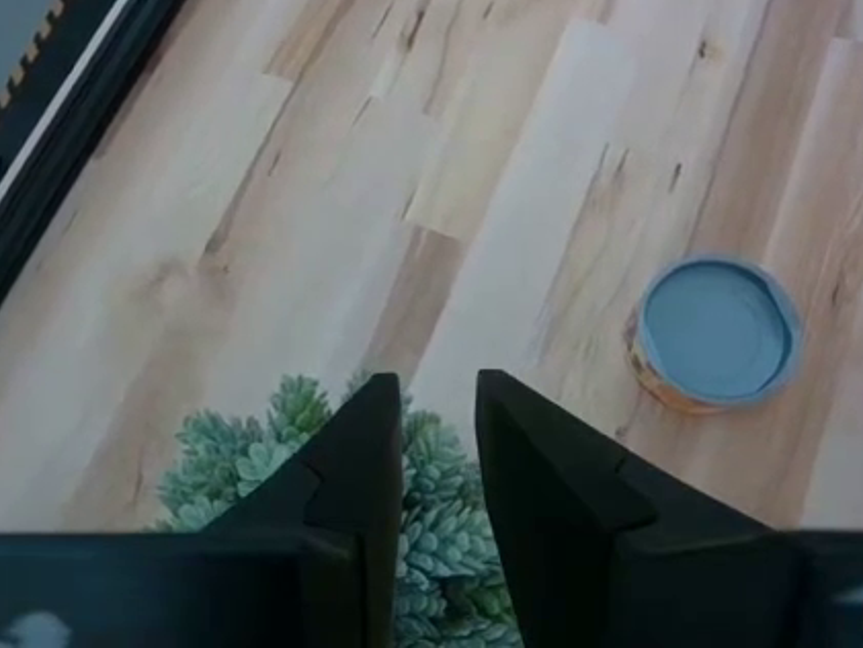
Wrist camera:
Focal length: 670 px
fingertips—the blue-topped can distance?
Approximately 22.1 cm.

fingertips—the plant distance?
Approximately 11.3 cm.

